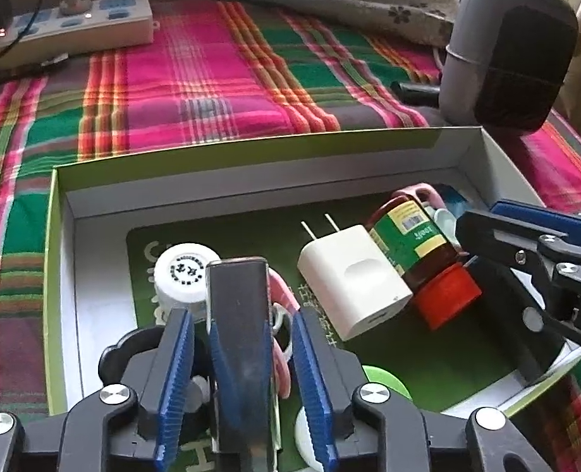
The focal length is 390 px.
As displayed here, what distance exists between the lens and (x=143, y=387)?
80 mm

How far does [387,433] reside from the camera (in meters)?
0.07

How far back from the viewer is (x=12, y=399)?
112 millimetres

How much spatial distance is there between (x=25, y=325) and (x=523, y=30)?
0.33 m

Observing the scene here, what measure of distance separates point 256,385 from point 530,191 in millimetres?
182

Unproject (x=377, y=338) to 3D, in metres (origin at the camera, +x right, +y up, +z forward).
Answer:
(0.038, -0.043, 0.160)

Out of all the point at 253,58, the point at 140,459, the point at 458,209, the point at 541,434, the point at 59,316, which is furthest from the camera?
the point at 253,58

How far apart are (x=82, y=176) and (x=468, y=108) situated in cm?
25.5

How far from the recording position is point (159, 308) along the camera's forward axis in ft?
0.48

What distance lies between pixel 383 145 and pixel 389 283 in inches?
3.22

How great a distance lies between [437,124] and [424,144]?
2.97 inches

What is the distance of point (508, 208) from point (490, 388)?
0.08 metres

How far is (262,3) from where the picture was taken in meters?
0.38

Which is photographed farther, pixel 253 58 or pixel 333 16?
pixel 333 16

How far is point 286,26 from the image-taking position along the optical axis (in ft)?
1.15

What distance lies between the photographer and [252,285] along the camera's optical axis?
12.9 centimetres

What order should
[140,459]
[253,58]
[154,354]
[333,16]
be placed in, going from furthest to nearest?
[333,16] > [253,58] > [154,354] > [140,459]

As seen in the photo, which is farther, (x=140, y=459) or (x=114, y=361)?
(x=114, y=361)

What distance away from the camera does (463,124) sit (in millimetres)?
268

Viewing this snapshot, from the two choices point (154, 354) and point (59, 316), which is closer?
point (154, 354)

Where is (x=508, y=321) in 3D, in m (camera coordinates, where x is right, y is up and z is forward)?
(0.098, -0.038, 0.152)

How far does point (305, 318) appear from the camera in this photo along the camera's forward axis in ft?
0.37

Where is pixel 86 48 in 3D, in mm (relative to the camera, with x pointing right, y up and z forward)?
(-165, 156, 263)
